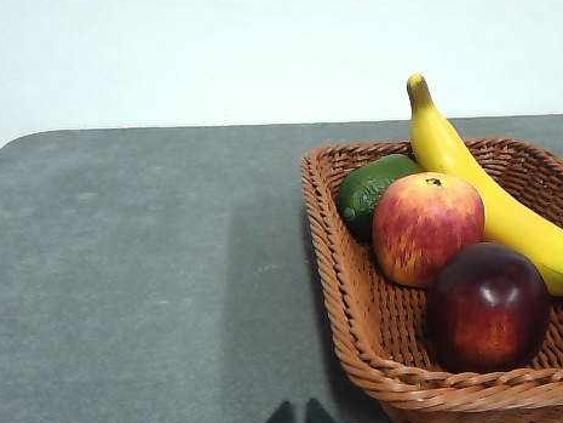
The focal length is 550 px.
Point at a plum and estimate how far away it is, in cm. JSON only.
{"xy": [487, 306], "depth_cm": 26.5}
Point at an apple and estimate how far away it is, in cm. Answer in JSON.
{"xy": [429, 228], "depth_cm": 32.4}
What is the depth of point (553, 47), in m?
0.694
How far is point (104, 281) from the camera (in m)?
0.386
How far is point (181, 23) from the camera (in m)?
0.635
